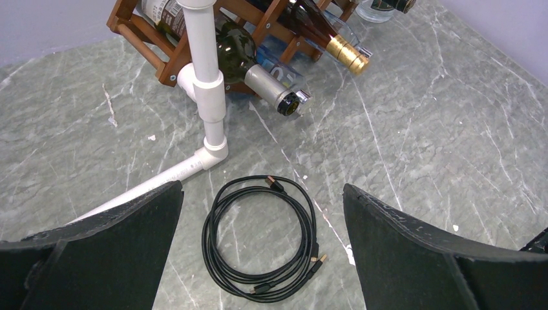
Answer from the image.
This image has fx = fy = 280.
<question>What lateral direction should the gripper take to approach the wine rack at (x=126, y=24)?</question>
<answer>left</answer>
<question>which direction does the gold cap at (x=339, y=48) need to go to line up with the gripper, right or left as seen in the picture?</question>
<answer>left</answer>
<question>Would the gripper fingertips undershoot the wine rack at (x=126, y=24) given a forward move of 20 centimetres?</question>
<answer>yes</answer>
